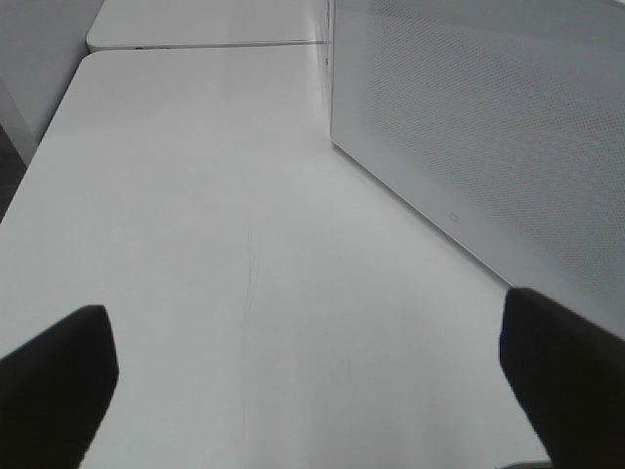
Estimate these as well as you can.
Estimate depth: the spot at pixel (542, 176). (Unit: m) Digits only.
0.347

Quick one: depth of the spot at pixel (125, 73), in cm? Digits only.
70.5

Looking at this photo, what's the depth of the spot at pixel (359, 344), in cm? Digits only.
39.9

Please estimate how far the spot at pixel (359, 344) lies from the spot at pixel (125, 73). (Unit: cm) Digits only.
53.5

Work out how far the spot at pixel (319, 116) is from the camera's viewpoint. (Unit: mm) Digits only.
619

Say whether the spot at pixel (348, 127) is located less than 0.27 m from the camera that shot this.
No

